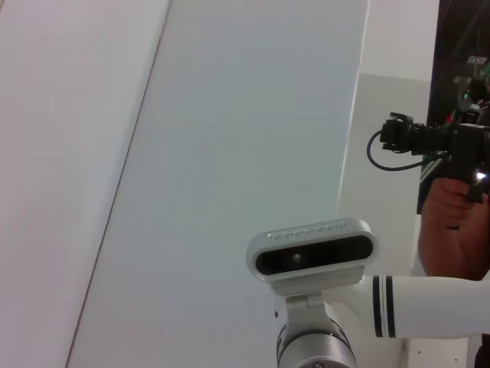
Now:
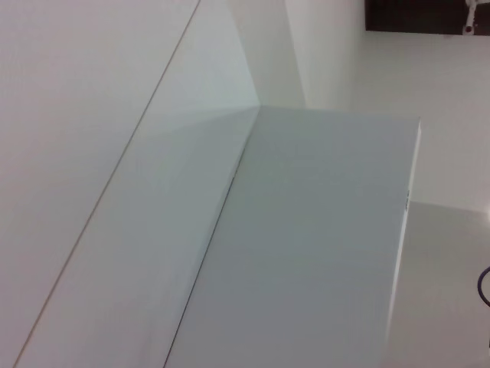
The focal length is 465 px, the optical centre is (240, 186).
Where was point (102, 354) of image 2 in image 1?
[18, 246]
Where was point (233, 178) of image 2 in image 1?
[161, 37]
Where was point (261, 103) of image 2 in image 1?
out of view
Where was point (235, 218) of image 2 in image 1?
[166, 86]
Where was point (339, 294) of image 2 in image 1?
[288, 164]
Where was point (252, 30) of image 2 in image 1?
out of view
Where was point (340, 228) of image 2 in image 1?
[287, 91]
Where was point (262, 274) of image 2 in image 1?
[202, 147]
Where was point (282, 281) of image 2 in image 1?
[226, 154]
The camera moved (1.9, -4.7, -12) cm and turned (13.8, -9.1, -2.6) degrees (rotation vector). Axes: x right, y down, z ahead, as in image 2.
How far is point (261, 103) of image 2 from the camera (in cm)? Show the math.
Same point in image 1: out of view, so can't triangulate
Depth by eye ≈ 122.1 cm
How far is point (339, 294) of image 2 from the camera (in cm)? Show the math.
Same point in image 1: (288, 164)
Lens distortion: small
With the camera's turn undone = (288, 164) rotated by (-13.8, 9.1, 2.6) degrees = (365, 283)
Parallax in x = 365 - 339 = 26 px
Pixels from centre = 365 - 240 = 125 px
Depth = (focal length · move right - pixels from centre · move ahead) / parallax = (465 · 1.9 - 125 · (-12)) / 26 = (883.5 - (-1500)) / 26 = 2383.5 / 26 = 91.7 cm
